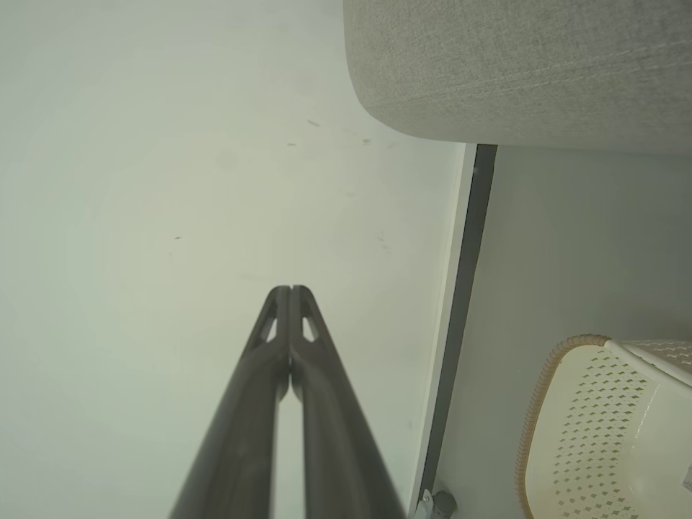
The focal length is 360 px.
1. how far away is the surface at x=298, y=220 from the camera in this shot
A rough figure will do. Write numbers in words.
Sixty-four centimetres
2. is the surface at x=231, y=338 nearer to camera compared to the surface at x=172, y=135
No
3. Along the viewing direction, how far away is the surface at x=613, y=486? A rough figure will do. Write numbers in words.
Forty-seven centimetres
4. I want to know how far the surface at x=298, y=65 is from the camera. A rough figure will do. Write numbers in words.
Fifty-five centimetres
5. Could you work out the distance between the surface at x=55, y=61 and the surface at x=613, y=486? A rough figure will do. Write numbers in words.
Ninety-eight centimetres
